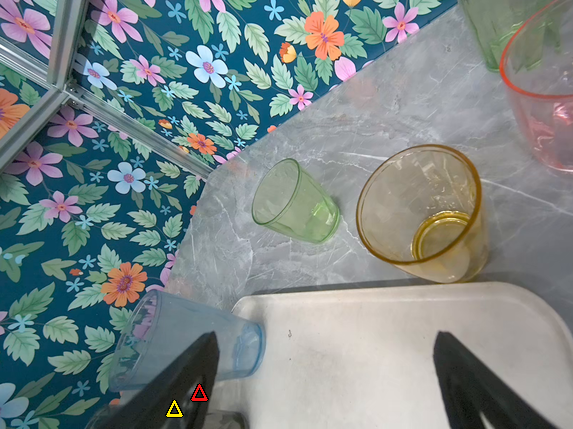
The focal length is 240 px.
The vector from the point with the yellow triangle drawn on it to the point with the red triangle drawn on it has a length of 14 millimeters.
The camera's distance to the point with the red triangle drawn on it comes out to 90 millimeters.
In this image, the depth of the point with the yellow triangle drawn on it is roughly 77 millimeters.
